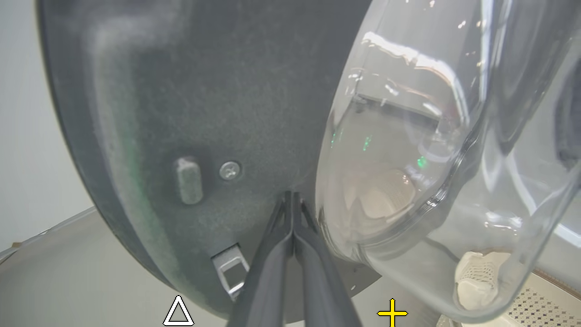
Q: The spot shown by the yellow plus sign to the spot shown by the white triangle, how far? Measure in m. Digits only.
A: 0.455
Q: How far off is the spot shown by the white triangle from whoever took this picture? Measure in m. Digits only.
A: 0.467
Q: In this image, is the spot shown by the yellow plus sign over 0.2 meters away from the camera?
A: yes
